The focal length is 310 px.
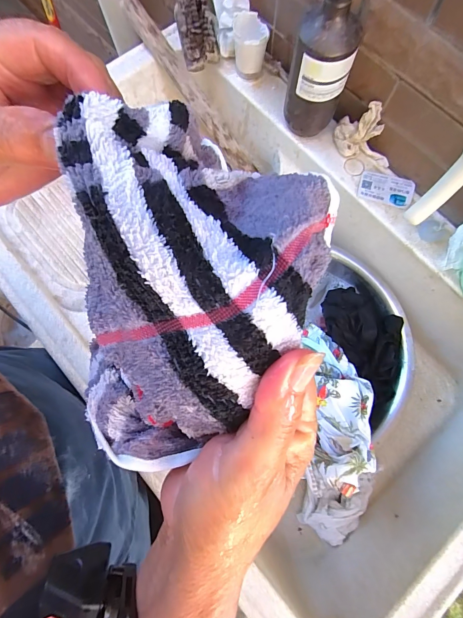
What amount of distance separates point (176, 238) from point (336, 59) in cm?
43.7

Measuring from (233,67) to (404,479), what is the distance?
793mm

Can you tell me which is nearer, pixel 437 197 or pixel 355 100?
pixel 437 197

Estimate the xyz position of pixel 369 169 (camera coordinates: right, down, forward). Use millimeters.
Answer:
(235, -238, 536)

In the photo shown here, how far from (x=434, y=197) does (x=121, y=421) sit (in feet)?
1.28

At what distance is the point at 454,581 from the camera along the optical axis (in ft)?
1.28

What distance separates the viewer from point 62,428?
11.41 inches

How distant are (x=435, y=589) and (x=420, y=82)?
64.4 cm

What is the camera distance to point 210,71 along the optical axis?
578 millimetres

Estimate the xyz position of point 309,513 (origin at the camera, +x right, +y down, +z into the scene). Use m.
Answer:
(0.137, 0.359, 0.546)

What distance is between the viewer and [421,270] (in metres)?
0.52

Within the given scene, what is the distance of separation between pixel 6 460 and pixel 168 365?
0.17m

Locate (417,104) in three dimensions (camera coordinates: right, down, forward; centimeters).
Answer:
(25.6, -28.2, 43.5)

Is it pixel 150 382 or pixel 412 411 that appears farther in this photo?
pixel 412 411

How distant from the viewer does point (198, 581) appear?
13.8 centimetres

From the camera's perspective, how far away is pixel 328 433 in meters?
0.47

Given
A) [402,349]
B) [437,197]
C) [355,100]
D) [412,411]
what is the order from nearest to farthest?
1. [437,197]
2. [355,100]
3. [402,349]
4. [412,411]

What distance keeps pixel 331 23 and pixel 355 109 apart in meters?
0.15

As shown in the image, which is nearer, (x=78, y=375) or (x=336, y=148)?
(x=78, y=375)

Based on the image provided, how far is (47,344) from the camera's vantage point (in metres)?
0.45

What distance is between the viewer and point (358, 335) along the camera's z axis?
22.25 inches

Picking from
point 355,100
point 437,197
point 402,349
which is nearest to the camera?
point 437,197

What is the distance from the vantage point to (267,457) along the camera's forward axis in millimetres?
123
